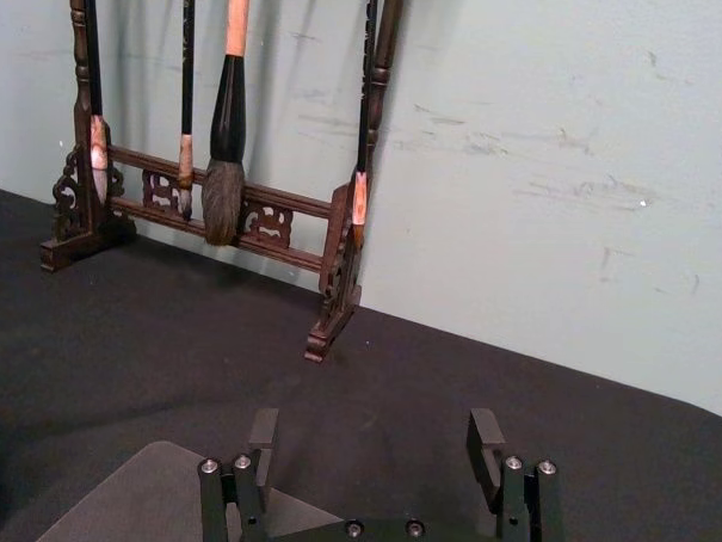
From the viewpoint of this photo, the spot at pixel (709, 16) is 28.8 cm away.
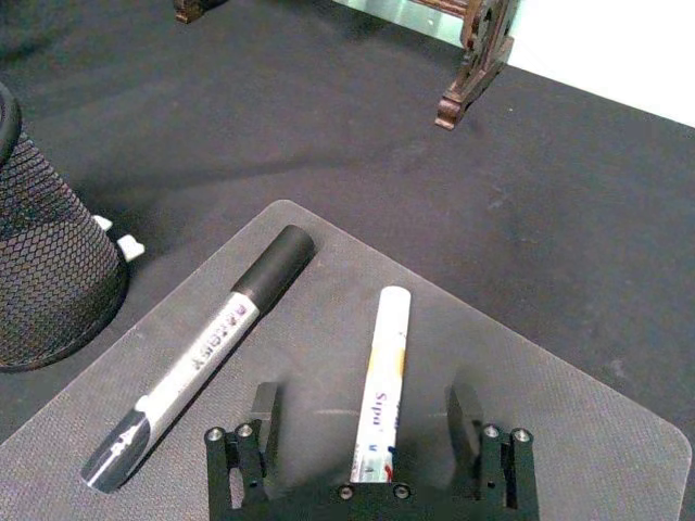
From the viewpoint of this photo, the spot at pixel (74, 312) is 18.5 cm away.
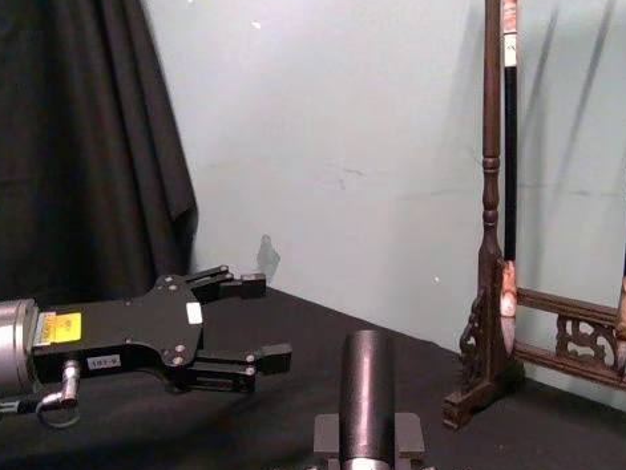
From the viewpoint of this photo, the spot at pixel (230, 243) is 89.3 cm away.
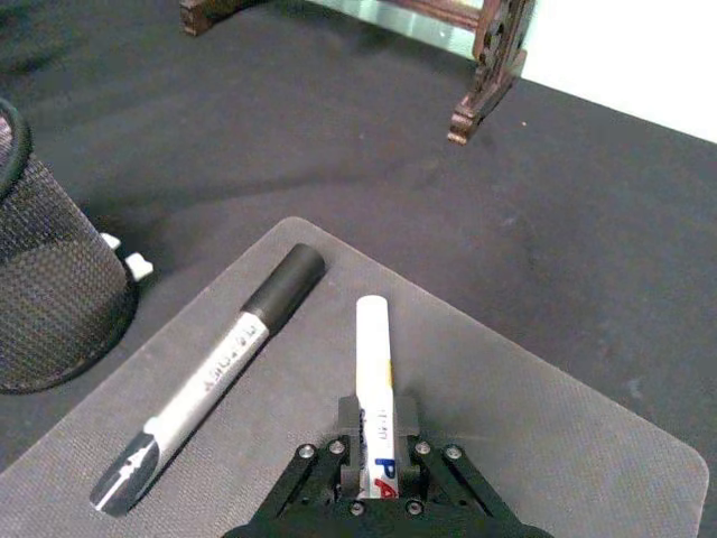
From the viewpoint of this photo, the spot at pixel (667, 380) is 19.9 cm away.
